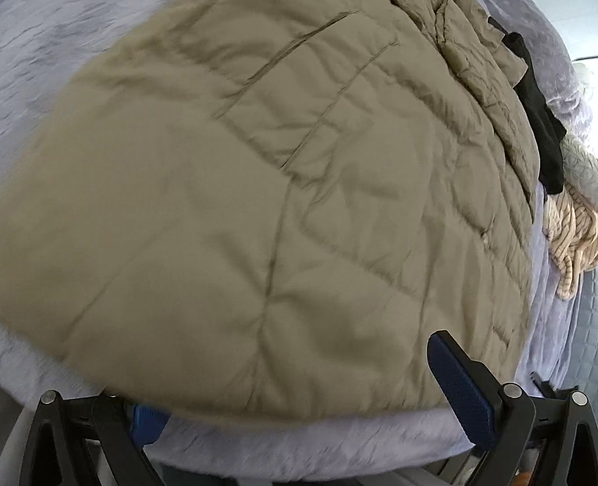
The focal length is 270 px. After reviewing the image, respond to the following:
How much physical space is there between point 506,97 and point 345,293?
36.5 cm

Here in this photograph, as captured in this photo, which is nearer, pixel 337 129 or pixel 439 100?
pixel 337 129

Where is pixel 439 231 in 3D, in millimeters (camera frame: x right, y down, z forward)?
(89, -8, 158)

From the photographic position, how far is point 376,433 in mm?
154

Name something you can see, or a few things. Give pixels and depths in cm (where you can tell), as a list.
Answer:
- khaki quilted puffer jacket [231,198]: 9.8 cm
- plain black garment [542,127]
- cream striped knit [578,234]

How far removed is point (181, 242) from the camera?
8.8 cm

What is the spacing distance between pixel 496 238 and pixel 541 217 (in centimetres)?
48.7

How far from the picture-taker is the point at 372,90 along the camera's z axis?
139mm

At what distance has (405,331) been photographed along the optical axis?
0.14 m

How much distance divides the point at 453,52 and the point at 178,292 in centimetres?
31.3

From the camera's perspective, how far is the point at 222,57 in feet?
0.33

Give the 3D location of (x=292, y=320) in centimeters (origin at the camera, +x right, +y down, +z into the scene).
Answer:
(-0.3, 3.1, 10.5)

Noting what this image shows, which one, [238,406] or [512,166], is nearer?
[238,406]

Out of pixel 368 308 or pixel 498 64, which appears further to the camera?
pixel 498 64

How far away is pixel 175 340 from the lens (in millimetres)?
82

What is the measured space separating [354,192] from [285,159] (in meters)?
0.04

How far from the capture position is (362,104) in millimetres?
134

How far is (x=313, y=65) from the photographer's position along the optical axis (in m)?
0.12
